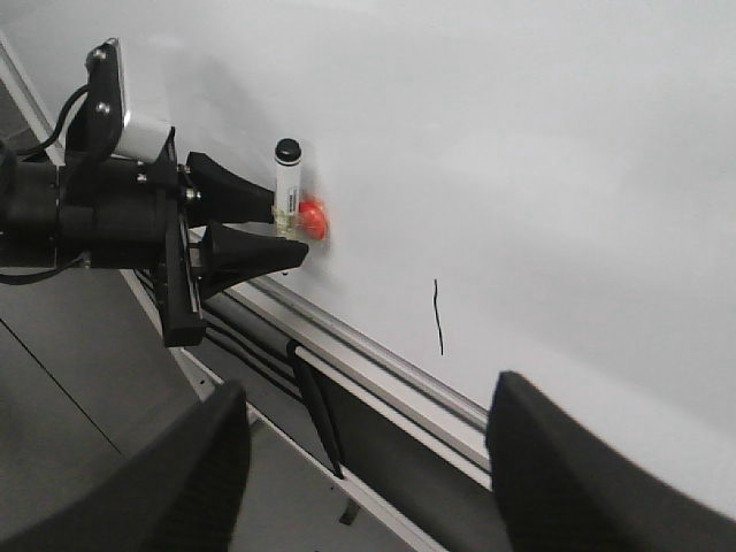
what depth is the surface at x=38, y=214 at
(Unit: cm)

Estimated at 27.9 cm.

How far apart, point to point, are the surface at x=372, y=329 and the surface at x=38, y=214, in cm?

Somewhere around 23.1 cm.

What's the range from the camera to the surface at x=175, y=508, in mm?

Estimated at 74 mm.

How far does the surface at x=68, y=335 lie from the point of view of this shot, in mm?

It's about 1009 mm away.

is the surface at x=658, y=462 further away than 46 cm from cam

No

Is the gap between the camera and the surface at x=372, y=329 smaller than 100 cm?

Yes

